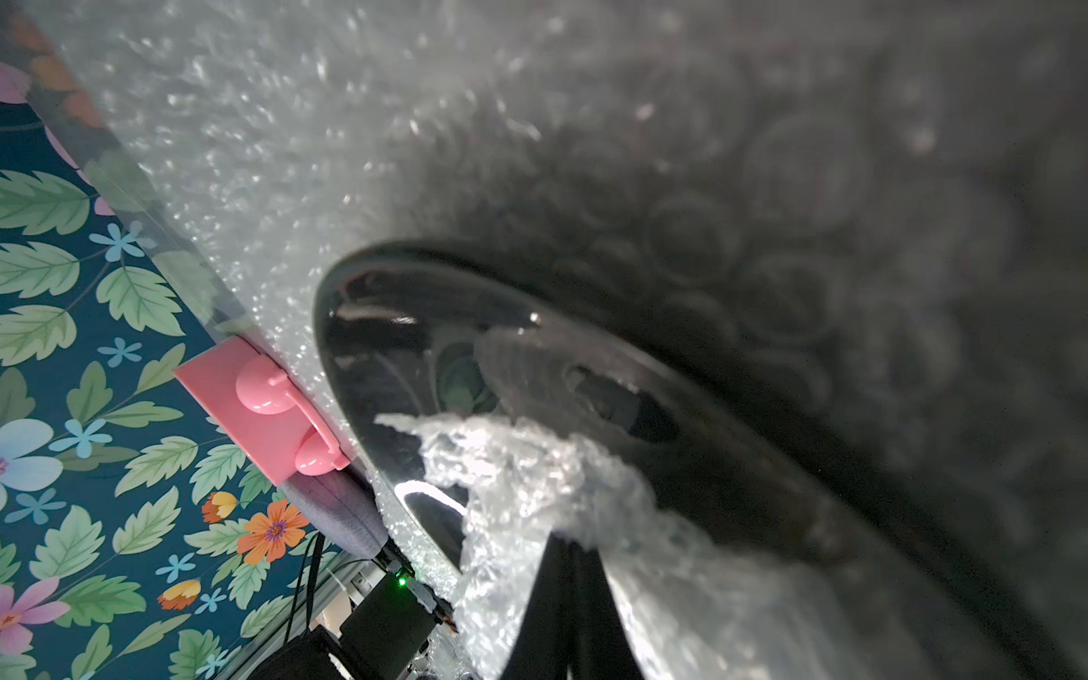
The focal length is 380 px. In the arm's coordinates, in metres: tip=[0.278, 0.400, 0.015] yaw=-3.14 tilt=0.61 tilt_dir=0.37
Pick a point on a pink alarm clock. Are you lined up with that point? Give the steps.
Pink alarm clock: at (264, 405)
Spot straight below the gripper: (579, 506)
Gap right in the image: about -0.223 m
Gap up in the image: about -0.089 m, ignoring height (the point only appears above the landing spot because of the viewpoint)
Image right, in the arm's axes = (cos(yaw), sin(yaw)) = (cos(-3.14), sin(-3.14)) = (-1.000, -0.002)
Image up, in the arm's axes = (-sin(yaw), cos(yaw)) = (0.002, -1.000)
Move = gap right * image right + gap up * image up = -0.223 * (-1.000, -0.002) + (-0.089) * (0.002, -1.000) = (0.223, 0.089) m
Target = tip + move = (0.278, 0.400) + (0.223, 0.089) = (0.501, 0.489) m
Distance to move = sqrt(0.223^2 + 0.089^2) = 0.240 m
Lined up (within 0.02 m)? 0.240 >= 0.02, so no
